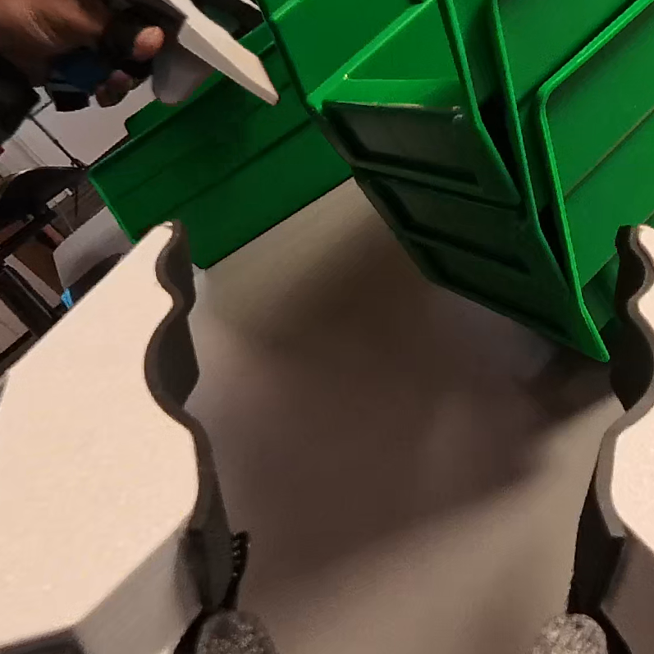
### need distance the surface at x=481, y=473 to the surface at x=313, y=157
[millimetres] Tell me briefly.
That's roughly 293 mm.

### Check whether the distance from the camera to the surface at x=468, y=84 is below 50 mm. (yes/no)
no

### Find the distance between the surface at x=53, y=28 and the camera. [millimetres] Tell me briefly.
It's 394 mm away.

